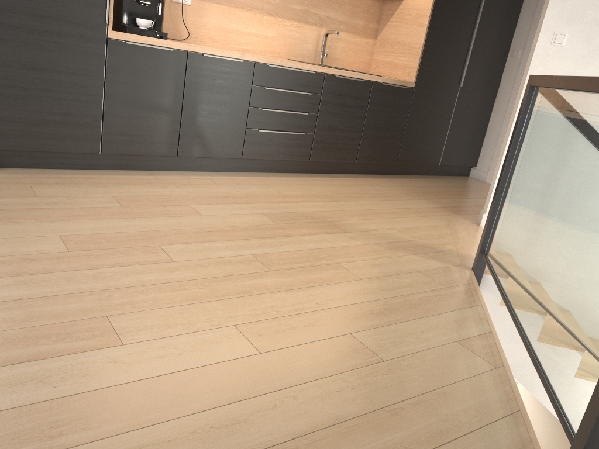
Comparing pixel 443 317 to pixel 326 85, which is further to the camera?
pixel 326 85

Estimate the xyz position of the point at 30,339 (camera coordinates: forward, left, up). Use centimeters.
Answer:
(150, 78, -33)

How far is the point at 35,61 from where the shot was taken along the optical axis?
285cm

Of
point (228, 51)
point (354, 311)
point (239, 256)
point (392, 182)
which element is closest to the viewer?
point (354, 311)

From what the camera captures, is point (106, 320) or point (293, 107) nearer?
point (106, 320)

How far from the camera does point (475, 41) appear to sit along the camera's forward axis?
477 centimetres

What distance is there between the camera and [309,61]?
4539 millimetres

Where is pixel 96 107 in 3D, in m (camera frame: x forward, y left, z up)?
(3.11, 1.22, 0.70)

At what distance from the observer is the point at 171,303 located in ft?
6.03

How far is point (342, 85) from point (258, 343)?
9.39ft

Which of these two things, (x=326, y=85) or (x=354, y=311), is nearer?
(x=354, y=311)

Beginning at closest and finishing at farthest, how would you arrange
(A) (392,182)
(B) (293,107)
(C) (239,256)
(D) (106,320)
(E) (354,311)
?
1. (D) (106,320)
2. (E) (354,311)
3. (C) (239,256)
4. (B) (293,107)
5. (A) (392,182)

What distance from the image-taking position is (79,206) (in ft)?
8.55

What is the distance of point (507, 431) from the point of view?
1477mm

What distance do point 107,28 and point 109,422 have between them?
248 cm

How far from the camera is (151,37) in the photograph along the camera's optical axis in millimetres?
3153

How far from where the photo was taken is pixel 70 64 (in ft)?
9.69

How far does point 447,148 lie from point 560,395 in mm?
3908

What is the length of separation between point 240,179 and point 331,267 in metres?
1.50

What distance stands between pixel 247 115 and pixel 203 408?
2.69m

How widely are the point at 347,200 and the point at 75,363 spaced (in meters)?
2.49

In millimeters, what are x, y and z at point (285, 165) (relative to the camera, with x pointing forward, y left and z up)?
(4117, 109, 467)

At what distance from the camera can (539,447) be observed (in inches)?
56.4
